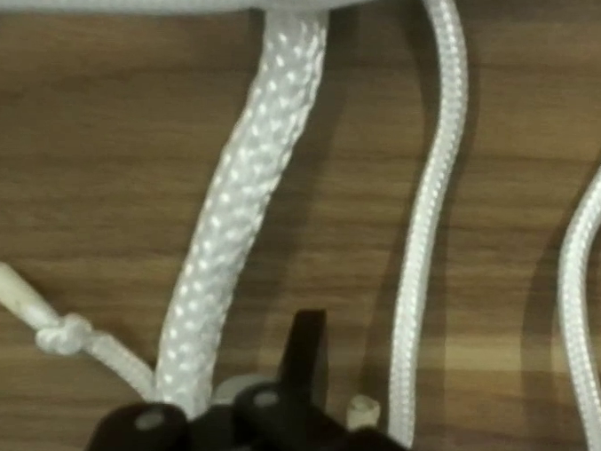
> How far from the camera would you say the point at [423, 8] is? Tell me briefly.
Looking through the camera, the point at [423, 8] is about 5.7 inches away.
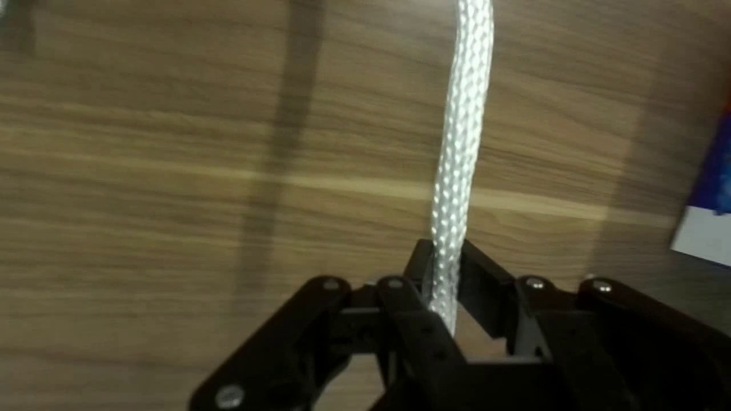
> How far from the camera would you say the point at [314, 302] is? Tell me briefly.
Looking through the camera, the point at [314, 302] is about 4.5 inches away.
